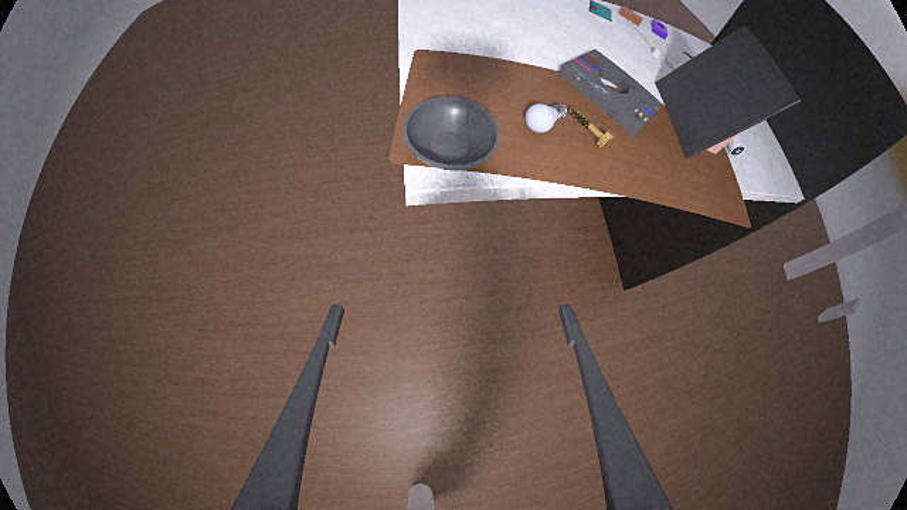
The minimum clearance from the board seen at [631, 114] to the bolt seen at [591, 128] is 0.052 meters.
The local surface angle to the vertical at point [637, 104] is 90 degrees.
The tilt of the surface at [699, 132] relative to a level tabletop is 68 degrees.
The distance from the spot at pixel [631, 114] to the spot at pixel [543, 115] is 0.150 meters.
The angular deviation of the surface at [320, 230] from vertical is 90 degrees.
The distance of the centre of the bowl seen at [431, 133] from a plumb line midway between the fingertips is 0.184 meters.
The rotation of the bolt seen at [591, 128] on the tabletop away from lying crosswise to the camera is 49 degrees.
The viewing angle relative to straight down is 19 degrees.
